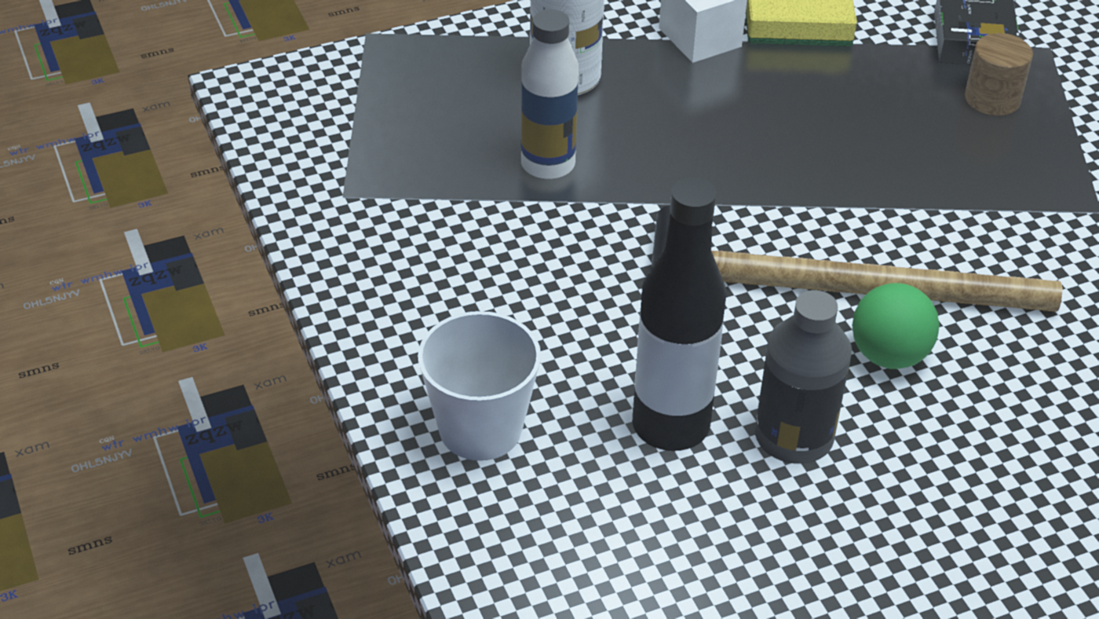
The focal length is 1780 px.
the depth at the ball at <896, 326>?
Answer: 4.4 feet
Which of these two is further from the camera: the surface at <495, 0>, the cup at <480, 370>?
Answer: the surface at <495, 0>
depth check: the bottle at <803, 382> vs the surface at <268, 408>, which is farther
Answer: the surface at <268, 408>
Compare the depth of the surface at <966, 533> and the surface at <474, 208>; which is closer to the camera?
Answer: the surface at <966, 533>
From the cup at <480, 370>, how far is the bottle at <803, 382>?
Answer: 0.8 feet
